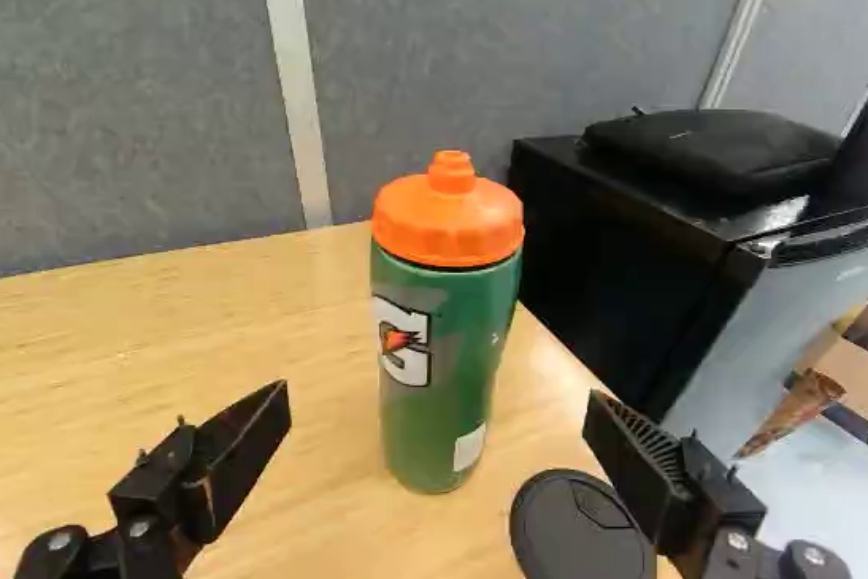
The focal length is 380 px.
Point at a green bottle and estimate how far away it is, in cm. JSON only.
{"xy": [448, 232], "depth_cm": 14.4}
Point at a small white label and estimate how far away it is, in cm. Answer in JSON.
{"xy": [470, 443], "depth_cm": 23.0}
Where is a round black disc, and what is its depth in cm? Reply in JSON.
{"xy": [583, 552], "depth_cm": 23.5}
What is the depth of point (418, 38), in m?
0.505
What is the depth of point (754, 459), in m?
1.102
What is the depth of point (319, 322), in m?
0.399
